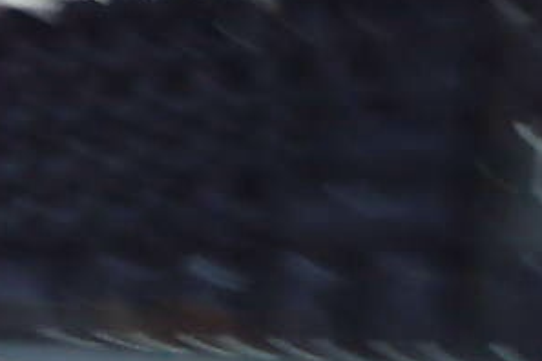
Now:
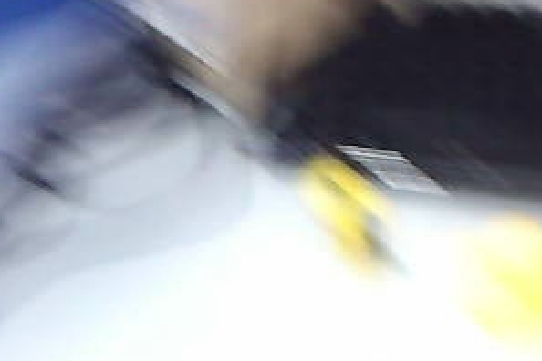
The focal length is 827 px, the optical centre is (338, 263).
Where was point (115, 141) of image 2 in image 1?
out of view
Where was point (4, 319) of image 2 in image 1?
out of view
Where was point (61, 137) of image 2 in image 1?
out of view
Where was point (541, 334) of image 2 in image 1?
out of view
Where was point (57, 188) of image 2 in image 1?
out of view
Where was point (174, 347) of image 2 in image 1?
out of view
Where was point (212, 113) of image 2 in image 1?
out of view
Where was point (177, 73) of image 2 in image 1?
out of view
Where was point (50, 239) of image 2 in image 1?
out of view
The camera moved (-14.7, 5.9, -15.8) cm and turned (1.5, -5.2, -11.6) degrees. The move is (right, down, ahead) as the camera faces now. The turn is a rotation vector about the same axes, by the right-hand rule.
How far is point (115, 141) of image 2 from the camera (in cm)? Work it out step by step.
In image 1: out of view, so can't triangulate
Estimated depth ≈ 51.1 cm
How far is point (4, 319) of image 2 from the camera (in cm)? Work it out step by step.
In image 1: out of view, so can't triangulate
Estimated depth ≈ 41.4 cm
